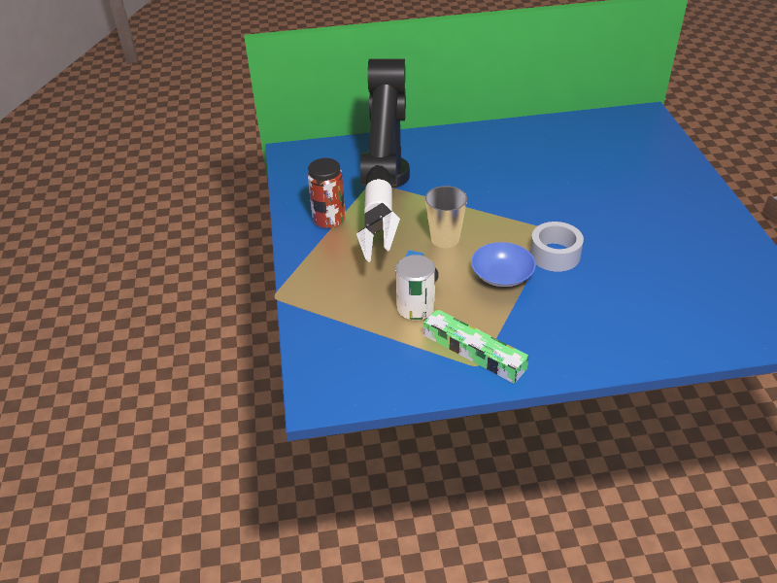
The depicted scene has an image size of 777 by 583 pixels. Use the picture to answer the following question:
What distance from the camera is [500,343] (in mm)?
1441

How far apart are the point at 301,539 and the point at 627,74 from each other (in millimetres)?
1454

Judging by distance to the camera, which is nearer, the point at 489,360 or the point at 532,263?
the point at 489,360

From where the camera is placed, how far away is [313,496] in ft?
6.94

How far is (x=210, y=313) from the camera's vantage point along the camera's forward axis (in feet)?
8.66

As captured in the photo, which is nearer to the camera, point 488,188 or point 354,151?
point 488,188

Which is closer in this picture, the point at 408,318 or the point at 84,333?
the point at 408,318

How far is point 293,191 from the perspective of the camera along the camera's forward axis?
1870mm

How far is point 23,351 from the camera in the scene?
2536 millimetres

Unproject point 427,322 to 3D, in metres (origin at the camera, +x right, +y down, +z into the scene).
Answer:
(0.073, 0.057, 1.487)

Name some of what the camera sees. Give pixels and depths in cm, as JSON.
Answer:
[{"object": "can", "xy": [416, 287], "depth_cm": 148.0}, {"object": "jar", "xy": [326, 192], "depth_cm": 169.0}]

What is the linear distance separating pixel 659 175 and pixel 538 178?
285mm

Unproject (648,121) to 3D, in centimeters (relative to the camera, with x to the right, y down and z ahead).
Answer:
(66.8, -43.6, 204.9)

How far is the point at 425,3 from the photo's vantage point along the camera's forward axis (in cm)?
439.2

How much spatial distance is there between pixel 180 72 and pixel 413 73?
227.0 cm

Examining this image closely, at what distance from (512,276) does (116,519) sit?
1.24m

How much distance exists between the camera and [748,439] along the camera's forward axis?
7.238 feet

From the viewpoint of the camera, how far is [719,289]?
62.41 inches
